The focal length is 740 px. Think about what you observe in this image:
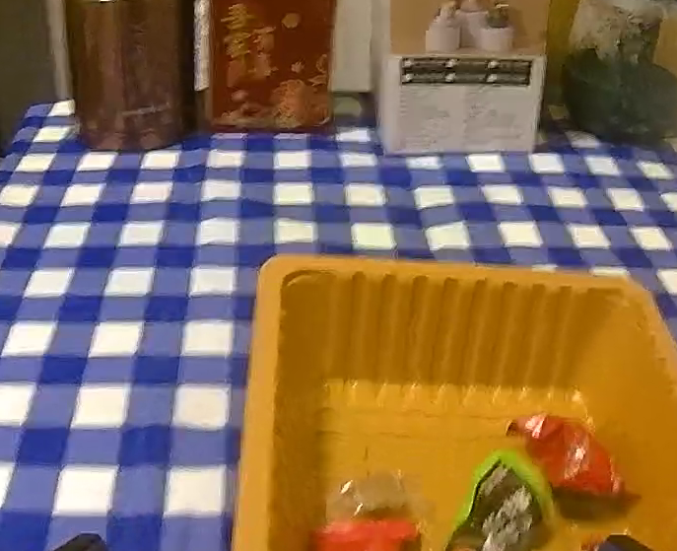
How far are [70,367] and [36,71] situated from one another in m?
0.64

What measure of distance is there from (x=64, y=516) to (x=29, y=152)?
38.5cm

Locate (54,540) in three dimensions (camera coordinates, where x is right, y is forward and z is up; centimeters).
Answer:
(-13.1, 30.3, -11.8)

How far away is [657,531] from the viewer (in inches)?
12.10

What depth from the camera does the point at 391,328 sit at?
387 millimetres

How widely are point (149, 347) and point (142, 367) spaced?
1.6 cm

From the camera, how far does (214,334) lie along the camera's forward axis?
42.2cm

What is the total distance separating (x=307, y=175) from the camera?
57.9cm

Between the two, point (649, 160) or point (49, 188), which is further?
point (649, 160)

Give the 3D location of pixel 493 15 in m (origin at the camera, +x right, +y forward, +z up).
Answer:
(0.120, 0.549, 0.208)

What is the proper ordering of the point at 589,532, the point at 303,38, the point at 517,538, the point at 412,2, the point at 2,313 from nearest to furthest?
the point at 517,538 → the point at 589,532 → the point at 2,313 → the point at 412,2 → the point at 303,38

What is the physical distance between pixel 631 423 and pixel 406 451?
11.8cm

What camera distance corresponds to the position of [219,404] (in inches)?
14.90

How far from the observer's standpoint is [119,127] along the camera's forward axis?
1.927 ft

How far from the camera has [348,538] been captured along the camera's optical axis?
0.975 feet

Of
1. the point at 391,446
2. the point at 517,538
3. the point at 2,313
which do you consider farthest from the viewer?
the point at 2,313

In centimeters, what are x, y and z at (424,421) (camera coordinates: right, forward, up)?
(4.5, 37.9, -7.6)

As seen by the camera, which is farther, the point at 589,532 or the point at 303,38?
the point at 303,38

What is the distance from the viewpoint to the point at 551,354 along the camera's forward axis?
39.7cm

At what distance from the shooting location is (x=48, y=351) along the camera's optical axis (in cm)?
40.3

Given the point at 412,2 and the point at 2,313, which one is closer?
the point at 2,313

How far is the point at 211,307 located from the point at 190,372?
0.06 meters

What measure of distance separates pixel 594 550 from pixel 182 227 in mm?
347
